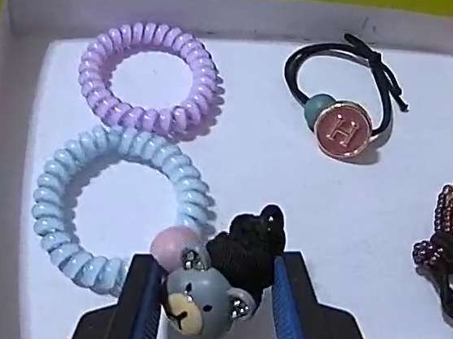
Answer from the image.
1. narrower than 4 centimeters, the grey-blue bear-head charm at (x=205, y=305)?
Yes
2. Which is closer: the grey-blue bear-head charm at (x=205, y=305), the round charm at (x=341, y=128)?
The grey-blue bear-head charm
3. Report the point-to-point distance between the round charm at (x=341, y=128) and the grey-blue bear-head charm at (x=205, y=305). Give it in cm.
9.1 centimeters
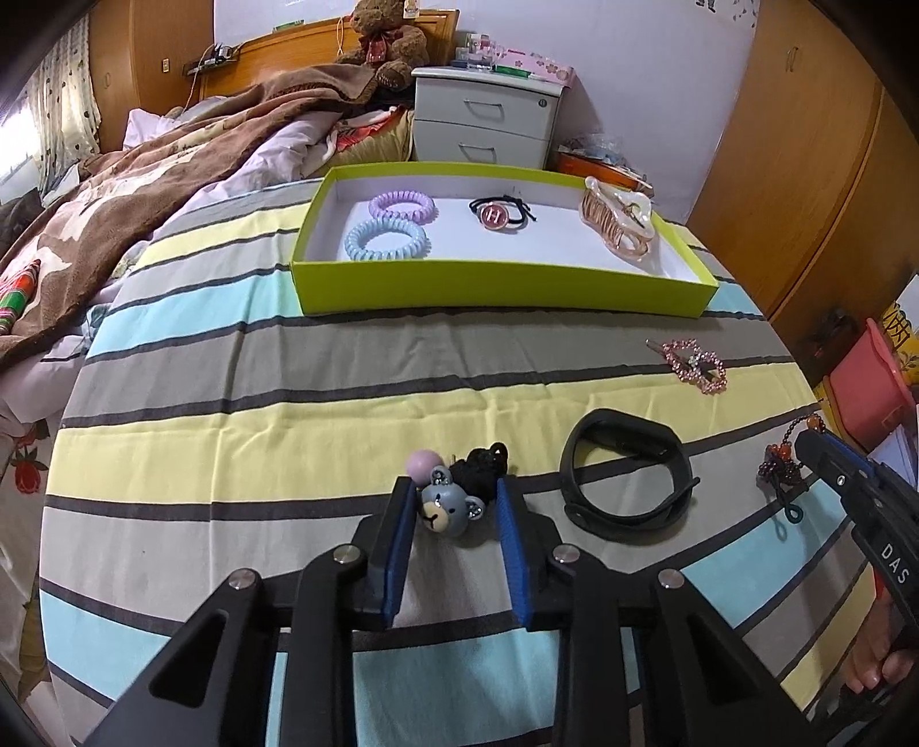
4. Which is closer: the striped cloth at (x=231, y=429), the pink rhinestone hair clip at (x=700, y=369)?
The striped cloth
5. Report the point-to-point distance between the pink rhinestone hair clip at (x=700, y=369) and the grey-blue bear-head charm at (x=448, y=509). Give it in cm.
17.4 centimeters
